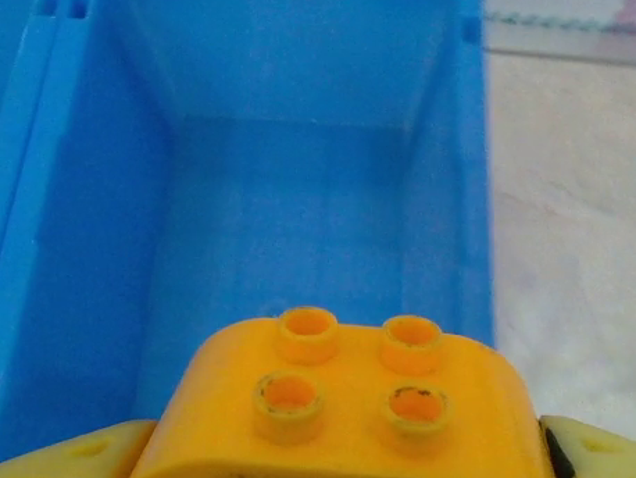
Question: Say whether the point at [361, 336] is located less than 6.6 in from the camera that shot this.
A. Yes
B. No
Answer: A.

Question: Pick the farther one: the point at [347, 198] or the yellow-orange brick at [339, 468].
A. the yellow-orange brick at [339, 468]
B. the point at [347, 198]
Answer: B.

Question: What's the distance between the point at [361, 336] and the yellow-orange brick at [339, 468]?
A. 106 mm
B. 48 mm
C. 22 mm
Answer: C.

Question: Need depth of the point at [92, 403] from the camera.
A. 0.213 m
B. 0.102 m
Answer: A.

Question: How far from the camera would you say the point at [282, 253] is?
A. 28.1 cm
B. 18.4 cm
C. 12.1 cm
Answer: A.

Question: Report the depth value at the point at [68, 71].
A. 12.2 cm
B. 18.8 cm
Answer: B.

